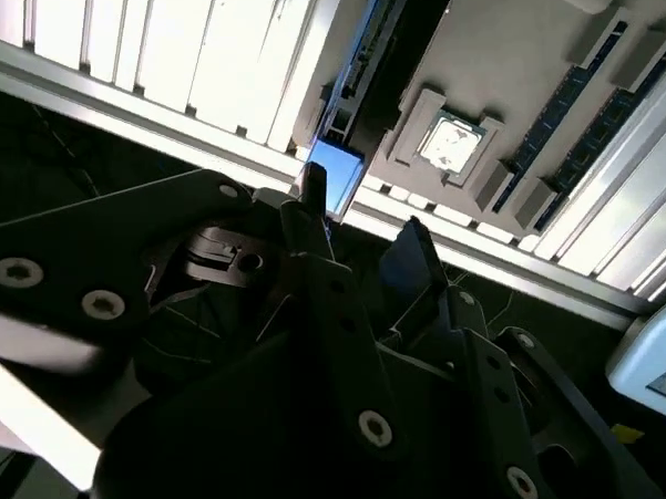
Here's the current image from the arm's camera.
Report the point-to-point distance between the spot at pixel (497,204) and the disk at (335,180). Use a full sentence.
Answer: The segment joining the spot at pixel (497,204) and the disk at (335,180) has a length of 185 mm.
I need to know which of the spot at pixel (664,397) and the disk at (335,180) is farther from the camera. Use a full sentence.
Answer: As for the spot at pixel (664,397) and the disk at (335,180), the farther away is the spot at pixel (664,397).
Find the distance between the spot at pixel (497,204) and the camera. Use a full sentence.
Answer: From the viewpoint of this photo, the spot at pixel (497,204) is 318 mm away.
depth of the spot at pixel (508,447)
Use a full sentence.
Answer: The spot at pixel (508,447) has a depth from the camera of 74 mm.
